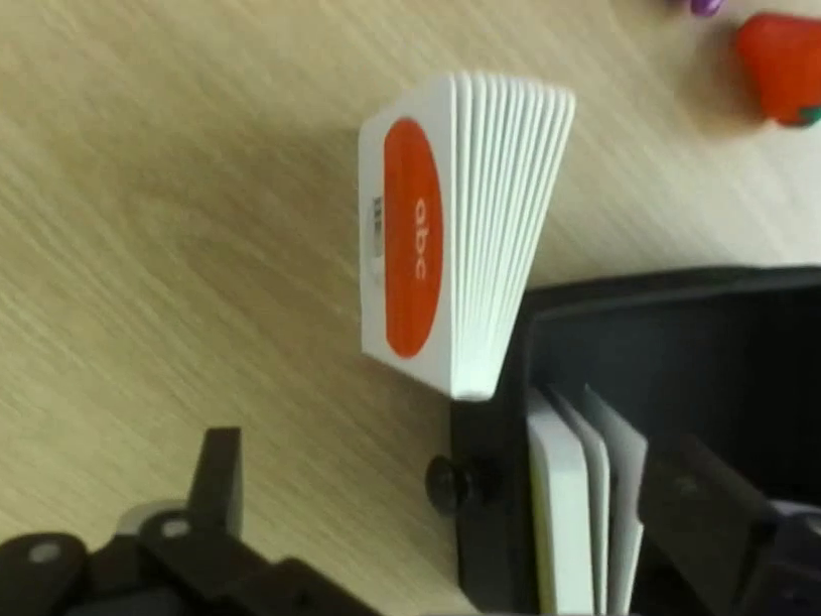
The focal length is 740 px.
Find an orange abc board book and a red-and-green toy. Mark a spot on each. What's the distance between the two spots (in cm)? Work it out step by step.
Orange abc board book: at (458, 149), depth ≈ 20.8 cm
Red-and-green toy: at (808, 56), depth ≈ 29.6 cm
Offset across the image ≈ 17.0 cm
Depth offset = 29.6 - 20.8 = 8.8 cm
Distance = √(offset across the image² + depth offset²) = √(17.0² + 8.8²) = 19.1 cm
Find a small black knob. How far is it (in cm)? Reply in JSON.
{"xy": [450, 482], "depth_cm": 30.3}
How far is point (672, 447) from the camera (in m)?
0.15
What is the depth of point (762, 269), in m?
0.31
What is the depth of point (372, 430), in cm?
31.7
